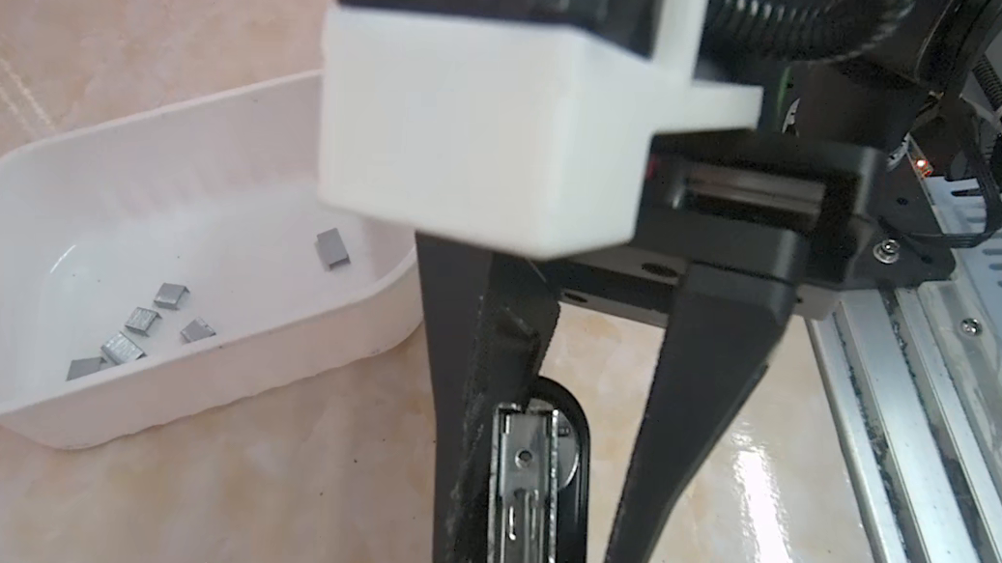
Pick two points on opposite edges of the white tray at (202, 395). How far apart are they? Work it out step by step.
Real size ≈ 16.8 cm
Opposite edges: (104, 123), (195, 412)
Size in pixels = √((195 − 104)² + (412 − 123)²) = 303 px
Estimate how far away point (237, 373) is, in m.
0.311
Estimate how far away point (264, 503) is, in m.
0.313
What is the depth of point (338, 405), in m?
0.338
